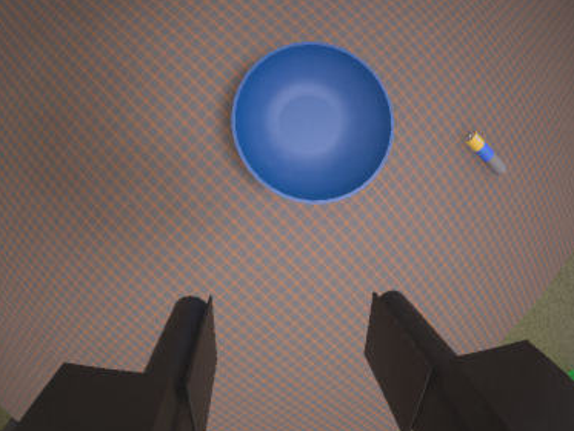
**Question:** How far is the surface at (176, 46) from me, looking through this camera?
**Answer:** 28.8 centimeters

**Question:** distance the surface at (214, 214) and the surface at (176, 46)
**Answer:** 18.0 centimeters

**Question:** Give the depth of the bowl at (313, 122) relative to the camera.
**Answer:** 31.3 centimeters

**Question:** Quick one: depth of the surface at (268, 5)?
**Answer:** 28.9 centimeters

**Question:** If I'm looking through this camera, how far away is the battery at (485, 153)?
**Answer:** 32.5 centimeters

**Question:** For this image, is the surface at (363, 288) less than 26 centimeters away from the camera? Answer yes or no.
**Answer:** No

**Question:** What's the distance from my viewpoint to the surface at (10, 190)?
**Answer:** 29.0 centimeters

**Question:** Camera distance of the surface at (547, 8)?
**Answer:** 31.5 centimeters

